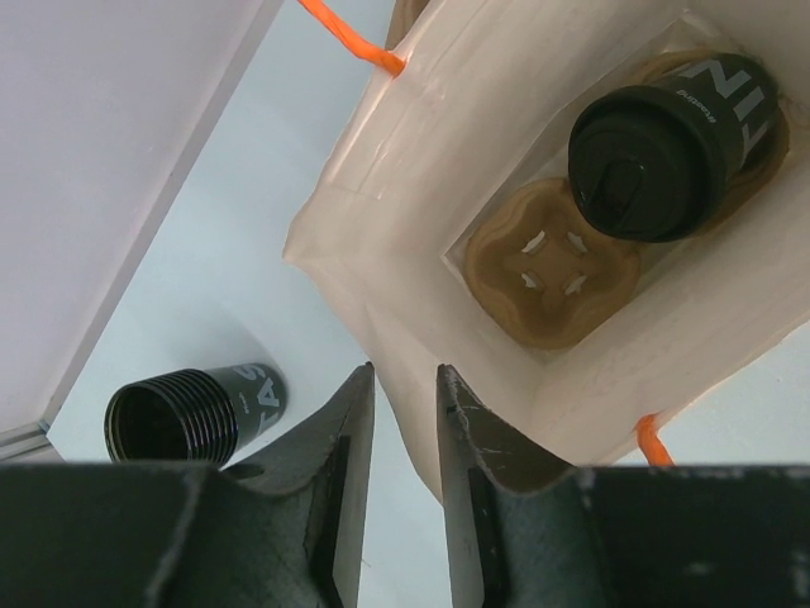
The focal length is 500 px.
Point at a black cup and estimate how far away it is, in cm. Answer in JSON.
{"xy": [186, 414], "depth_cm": 35.7}
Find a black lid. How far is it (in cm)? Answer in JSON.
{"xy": [637, 165], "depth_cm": 25.3}
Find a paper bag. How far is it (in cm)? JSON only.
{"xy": [443, 139], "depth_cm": 23.1}
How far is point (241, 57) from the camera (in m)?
0.47
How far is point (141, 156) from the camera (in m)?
0.48
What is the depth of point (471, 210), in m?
0.34
